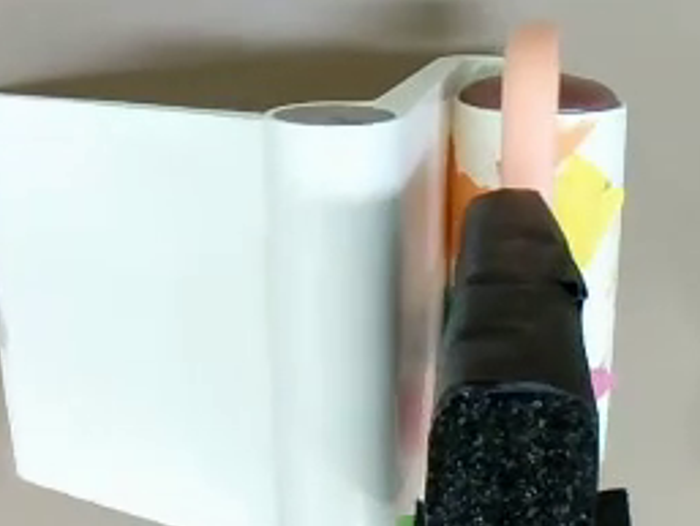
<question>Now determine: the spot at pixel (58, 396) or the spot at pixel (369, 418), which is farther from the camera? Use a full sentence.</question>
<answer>Of the spot at pixel (58, 396) and the spot at pixel (369, 418), the camera is farther from the spot at pixel (58, 396).</answer>
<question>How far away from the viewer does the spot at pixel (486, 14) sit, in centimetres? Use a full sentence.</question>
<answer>The estimated depth of the spot at pixel (486, 14) from the camera is 28.8 centimeters.</answer>
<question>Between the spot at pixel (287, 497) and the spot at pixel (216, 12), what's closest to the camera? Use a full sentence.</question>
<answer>When the spot at pixel (287, 497) and the spot at pixel (216, 12) are compared by distance to the camera, the closer is the spot at pixel (287, 497).</answer>
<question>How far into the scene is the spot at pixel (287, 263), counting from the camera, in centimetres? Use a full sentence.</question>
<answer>The depth of the spot at pixel (287, 263) is 17.0 centimeters.</answer>
